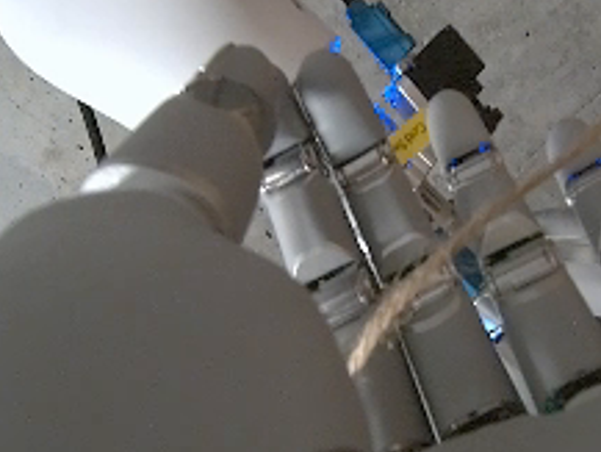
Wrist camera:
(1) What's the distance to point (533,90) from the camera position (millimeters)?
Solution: Point (533,90) sits about 761 millimeters away.
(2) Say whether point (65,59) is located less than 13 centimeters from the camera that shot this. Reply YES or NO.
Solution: NO.
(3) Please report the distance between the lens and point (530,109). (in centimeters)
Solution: Somewhere near 77.0 centimeters.
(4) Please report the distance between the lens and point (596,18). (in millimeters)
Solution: 728 millimeters, roughly.
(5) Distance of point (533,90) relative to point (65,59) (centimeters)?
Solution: Estimated: 67.3 centimeters.
